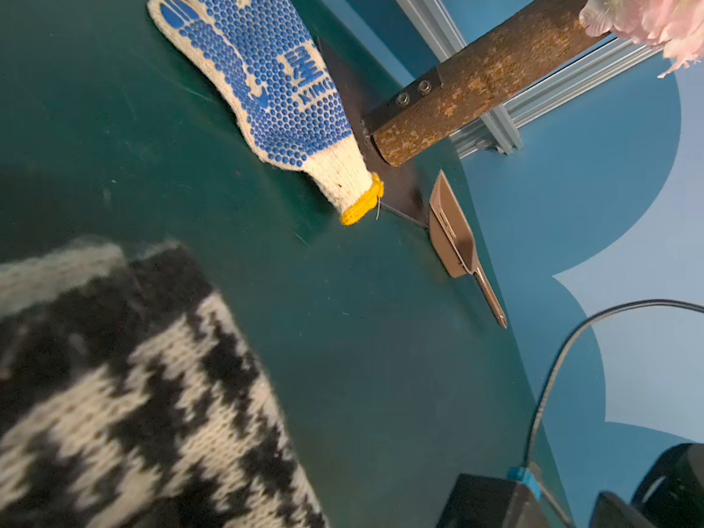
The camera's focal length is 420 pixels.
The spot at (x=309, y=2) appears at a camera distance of 353 mm.
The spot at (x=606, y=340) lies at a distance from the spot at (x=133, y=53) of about 633 mm.
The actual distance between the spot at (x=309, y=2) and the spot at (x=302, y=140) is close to 175 mm.
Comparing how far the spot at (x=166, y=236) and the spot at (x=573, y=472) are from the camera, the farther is the spot at (x=573, y=472).
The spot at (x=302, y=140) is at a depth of 248 mm.
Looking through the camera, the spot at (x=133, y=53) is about 187 mm away.
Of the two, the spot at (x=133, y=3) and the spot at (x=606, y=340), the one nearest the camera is the spot at (x=133, y=3).
